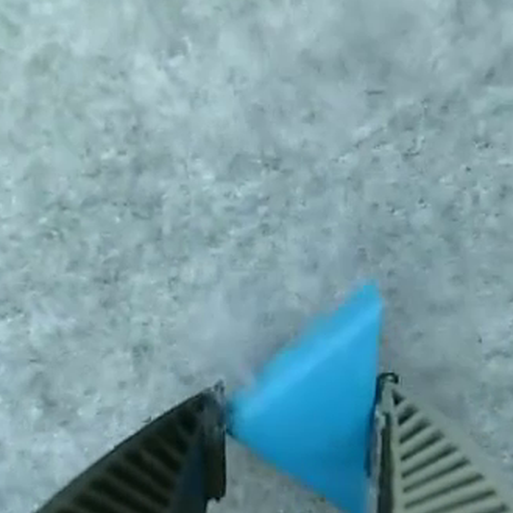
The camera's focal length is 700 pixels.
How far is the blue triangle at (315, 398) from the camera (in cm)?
13.4
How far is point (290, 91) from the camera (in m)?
0.107
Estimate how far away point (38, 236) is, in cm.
11.9
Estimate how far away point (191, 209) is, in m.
0.118
